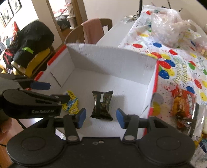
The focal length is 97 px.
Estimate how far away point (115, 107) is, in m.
0.253
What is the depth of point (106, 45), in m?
0.421
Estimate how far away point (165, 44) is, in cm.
37.2
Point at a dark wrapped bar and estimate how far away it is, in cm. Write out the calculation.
Pixel: (102, 103)
Edges: (101, 118), (101, 92)
Apparent size = 118 − 92 = 26 px
True size ≈ 6.7 cm
Distance = focal length × true size ÷ apparent size = 97 × 6.7 ÷ 26 = 25.0 cm
